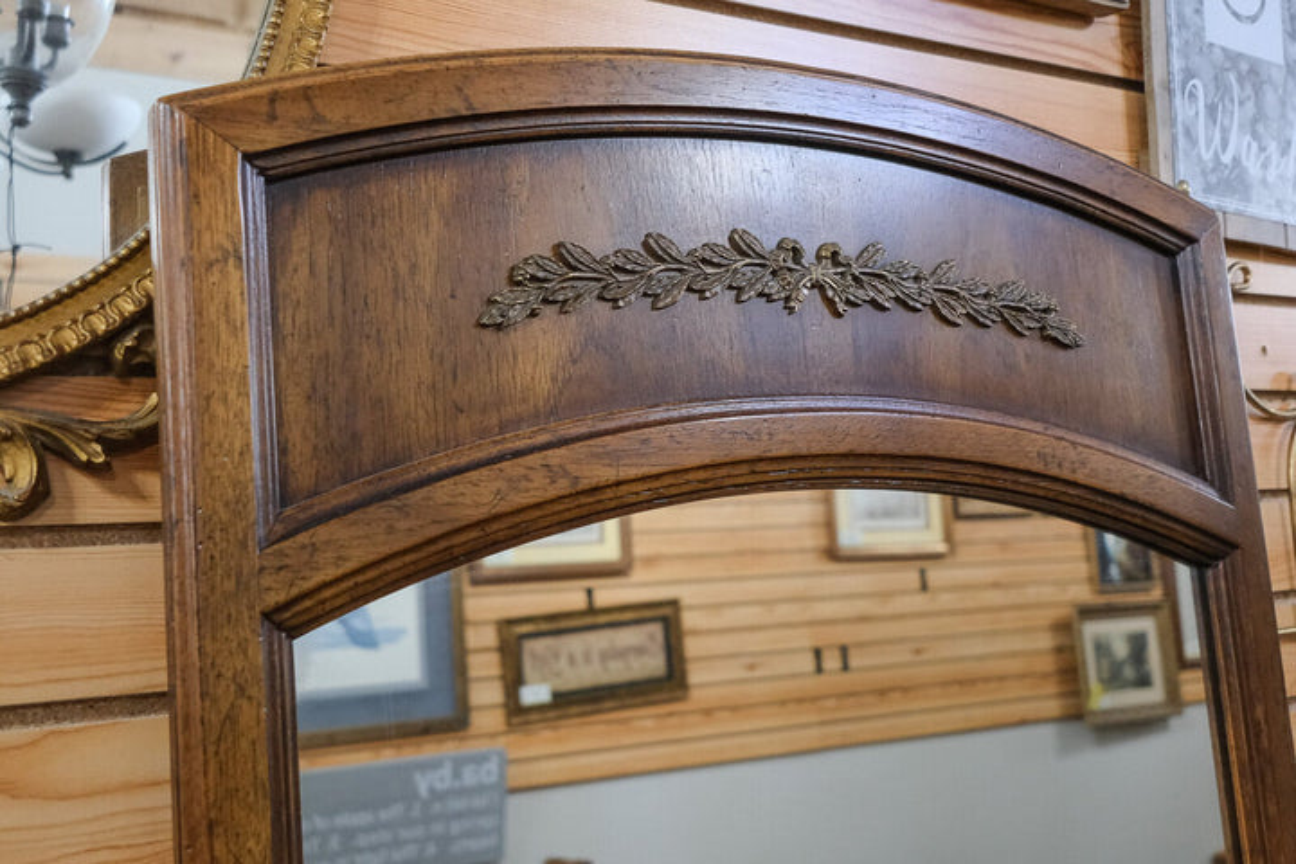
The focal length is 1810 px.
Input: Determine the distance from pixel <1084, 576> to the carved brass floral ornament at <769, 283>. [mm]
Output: The distance is about 348 millimeters.
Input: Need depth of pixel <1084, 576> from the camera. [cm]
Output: 124.7 centimeters.
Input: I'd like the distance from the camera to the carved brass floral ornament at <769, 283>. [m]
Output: Maybe 1.063 meters.
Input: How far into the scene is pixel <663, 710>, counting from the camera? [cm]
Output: Around 111.0 centimeters.
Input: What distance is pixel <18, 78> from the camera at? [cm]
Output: It's about 102.7 centimeters away.
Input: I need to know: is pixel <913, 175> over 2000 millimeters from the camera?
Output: Nope.
